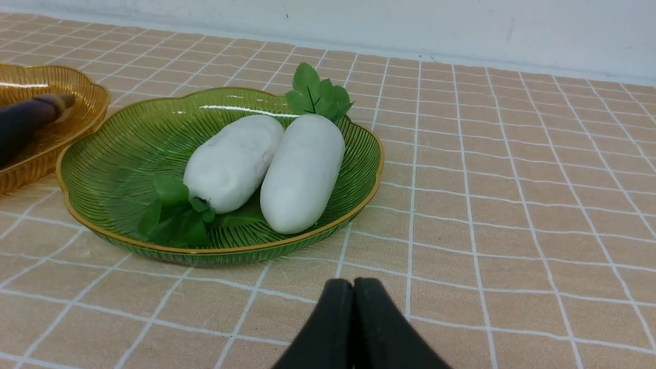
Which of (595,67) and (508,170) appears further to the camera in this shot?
(595,67)

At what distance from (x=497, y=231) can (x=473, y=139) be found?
15.9cm

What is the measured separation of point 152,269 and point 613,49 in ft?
2.311

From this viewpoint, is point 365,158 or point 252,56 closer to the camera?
point 365,158

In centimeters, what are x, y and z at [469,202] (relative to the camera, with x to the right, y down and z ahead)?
(12.6, 1.1, 41.3)

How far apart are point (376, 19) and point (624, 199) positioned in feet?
1.409

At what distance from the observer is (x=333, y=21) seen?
71.5 cm

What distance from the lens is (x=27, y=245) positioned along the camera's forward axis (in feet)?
1.054

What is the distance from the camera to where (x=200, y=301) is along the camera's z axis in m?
0.290

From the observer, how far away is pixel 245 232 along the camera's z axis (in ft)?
1.166

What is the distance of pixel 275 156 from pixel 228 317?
141 millimetres

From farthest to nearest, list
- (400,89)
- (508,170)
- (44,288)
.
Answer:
(400,89) > (508,170) > (44,288)

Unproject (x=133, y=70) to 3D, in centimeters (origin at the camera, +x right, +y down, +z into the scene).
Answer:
(-25.1, -15.5, 60.5)

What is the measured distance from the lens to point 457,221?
1.275 ft

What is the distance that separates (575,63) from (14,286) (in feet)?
2.458

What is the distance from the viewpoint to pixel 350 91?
595 millimetres

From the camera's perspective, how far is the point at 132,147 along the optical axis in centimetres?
41.7

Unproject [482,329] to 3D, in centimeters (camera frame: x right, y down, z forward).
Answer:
(9.8, 8.9, 29.6)

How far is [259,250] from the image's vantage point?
11.51 inches

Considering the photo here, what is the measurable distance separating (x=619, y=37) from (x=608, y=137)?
23.1 centimetres

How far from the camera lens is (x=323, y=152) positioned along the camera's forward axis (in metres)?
0.363

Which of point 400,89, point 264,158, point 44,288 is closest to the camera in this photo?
point 44,288

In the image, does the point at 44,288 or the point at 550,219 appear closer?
the point at 44,288
